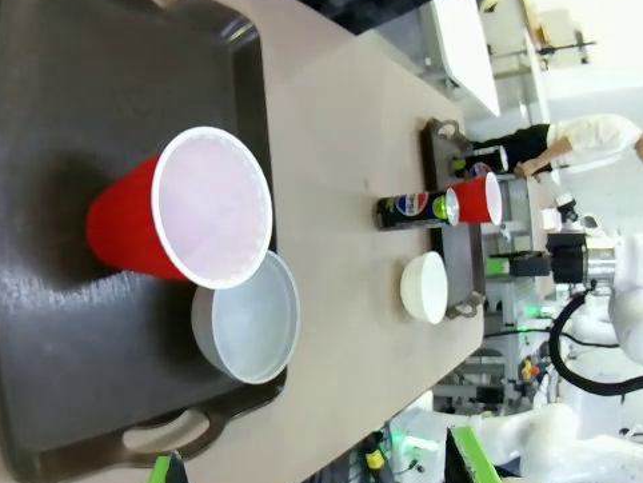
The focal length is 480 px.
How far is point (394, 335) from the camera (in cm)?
74.4
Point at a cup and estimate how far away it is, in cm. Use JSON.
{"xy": [180, 211], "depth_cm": 34.7}
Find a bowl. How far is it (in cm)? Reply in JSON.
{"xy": [247, 316], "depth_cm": 44.6}
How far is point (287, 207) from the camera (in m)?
0.550
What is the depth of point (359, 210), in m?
0.677
